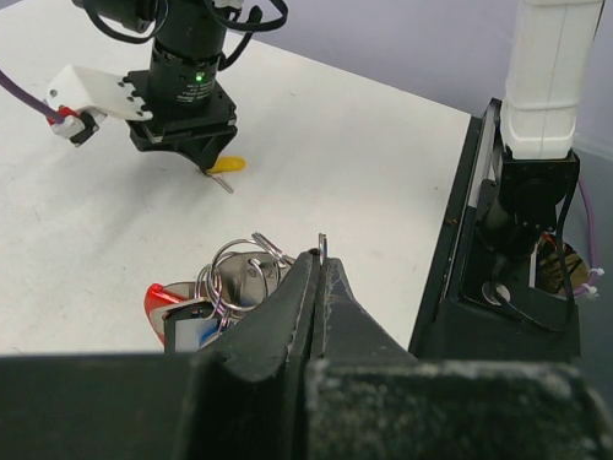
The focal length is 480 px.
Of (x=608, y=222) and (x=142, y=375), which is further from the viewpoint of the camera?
(x=608, y=222)

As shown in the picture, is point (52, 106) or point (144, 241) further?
point (144, 241)

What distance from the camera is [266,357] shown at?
0.249 feet

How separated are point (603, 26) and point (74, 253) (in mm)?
680

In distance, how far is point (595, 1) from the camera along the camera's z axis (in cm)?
31.4

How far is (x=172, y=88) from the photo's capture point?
0.41 meters

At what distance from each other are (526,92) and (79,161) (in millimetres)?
453

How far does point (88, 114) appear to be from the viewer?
1.278 feet

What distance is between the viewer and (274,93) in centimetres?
66.7

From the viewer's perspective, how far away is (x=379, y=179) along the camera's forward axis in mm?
579

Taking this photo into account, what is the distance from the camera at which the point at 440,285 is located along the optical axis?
1.604ft

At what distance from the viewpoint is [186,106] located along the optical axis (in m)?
0.43

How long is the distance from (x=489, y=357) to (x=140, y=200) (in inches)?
14.82

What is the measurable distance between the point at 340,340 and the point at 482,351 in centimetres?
40.1

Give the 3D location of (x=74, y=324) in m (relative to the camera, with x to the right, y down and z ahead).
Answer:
(-0.191, 0.077, 0.410)

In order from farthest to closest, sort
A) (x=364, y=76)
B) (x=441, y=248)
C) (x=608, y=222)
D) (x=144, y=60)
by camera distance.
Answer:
(x=364, y=76) → (x=144, y=60) → (x=608, y=222) → (x=441, y=248)

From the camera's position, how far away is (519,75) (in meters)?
0.37

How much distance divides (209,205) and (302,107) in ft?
0.73

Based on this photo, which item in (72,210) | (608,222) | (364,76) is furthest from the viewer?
(364,76)

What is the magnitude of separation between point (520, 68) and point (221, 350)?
36.6 cm

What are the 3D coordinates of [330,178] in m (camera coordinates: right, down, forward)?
(0.029, -0.061, 0.569)

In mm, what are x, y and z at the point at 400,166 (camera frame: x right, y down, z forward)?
(119, -81, 601)

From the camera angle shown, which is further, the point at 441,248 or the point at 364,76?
the point at 364,76
